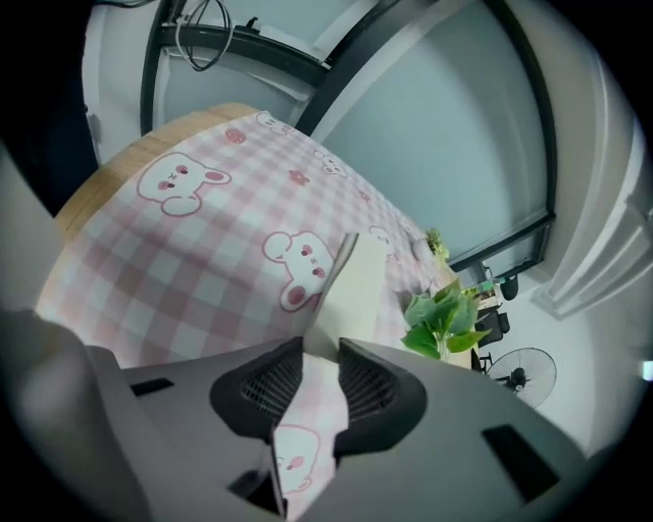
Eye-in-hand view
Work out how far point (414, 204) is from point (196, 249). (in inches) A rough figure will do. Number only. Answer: 39
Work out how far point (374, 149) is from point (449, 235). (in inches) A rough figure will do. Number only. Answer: 34
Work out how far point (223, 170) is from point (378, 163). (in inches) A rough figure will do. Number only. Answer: 29
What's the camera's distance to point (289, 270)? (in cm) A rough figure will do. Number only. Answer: 14
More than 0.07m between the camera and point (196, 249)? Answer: yes
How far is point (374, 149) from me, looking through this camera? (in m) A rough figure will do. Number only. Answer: 0.60
